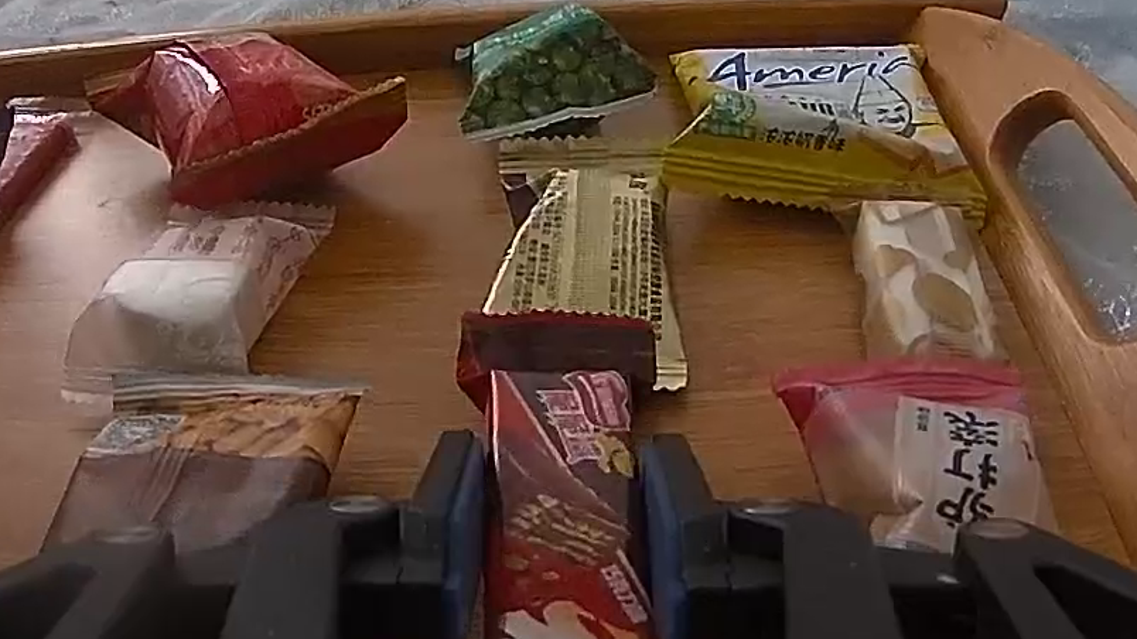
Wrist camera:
the gold snack packet at (777, 151) est. width	0.021 meters
physical length of the gold snack packet at (777, 151)	0.071 meters
depth of the gold snack packet at (777, 151)	0.239 meters
